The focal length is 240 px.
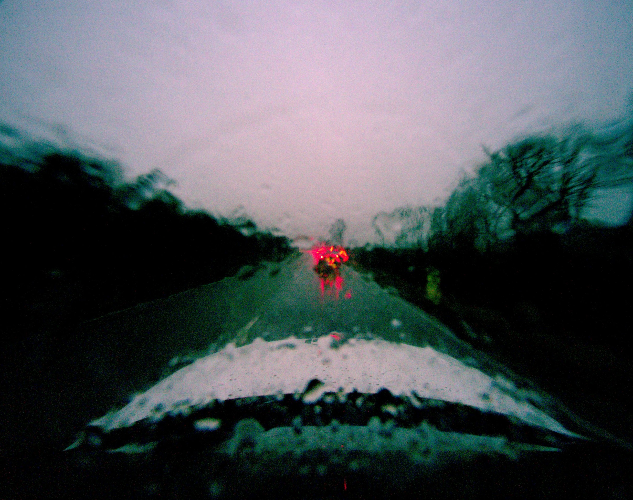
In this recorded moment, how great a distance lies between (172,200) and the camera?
1741 cm

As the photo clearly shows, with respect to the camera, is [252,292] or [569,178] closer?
[252,292]

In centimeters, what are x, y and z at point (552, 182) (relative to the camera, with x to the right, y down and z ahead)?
(2611, -733, 2668)

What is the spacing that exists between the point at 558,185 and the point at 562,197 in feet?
7.30

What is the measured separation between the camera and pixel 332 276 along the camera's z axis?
1681cm

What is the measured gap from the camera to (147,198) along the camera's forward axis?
1640 centimetres

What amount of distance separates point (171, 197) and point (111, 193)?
19.4ft

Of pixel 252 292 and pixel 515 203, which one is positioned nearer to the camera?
pixel 252 292

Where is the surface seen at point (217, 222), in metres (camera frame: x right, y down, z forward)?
(-10.62, -2.69, 24.42)

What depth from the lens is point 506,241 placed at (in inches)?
756

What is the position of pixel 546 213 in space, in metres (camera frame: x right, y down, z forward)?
(23.25, -3.59, 24.39)

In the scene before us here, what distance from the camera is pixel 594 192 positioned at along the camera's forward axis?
24.0 m

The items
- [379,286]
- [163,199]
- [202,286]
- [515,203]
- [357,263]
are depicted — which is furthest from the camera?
[515,203]

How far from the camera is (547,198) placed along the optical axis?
2579 cm

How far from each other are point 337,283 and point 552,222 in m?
25.2

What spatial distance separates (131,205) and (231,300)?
11.6 meters

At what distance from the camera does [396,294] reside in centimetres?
806

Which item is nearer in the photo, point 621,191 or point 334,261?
point 334,261

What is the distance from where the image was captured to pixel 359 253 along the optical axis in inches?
1735

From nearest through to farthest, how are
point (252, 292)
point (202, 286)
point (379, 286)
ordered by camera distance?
1. point (252, 292)
2. point (379, 286)
3. point (202, 286)

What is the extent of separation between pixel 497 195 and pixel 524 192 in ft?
27.5

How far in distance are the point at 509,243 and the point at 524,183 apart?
11517 mm

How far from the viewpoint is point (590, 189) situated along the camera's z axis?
24.6 metres
